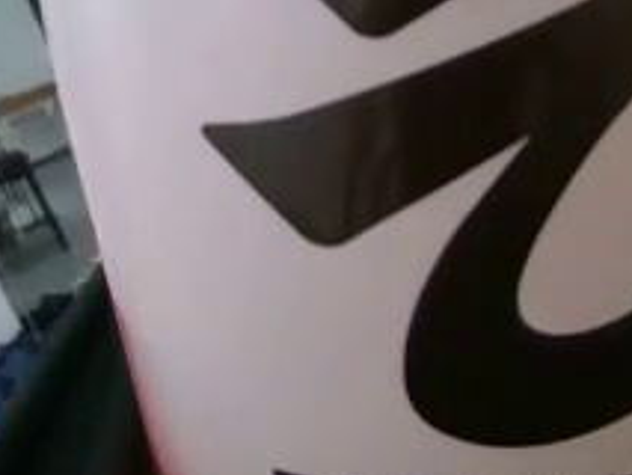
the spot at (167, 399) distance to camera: 8.2 centimeters
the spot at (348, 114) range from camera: 6.1 centimeters
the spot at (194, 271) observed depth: 7.1 centimeters
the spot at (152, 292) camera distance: 7.6 centimeters
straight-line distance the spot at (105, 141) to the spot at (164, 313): 1.4 centimeters
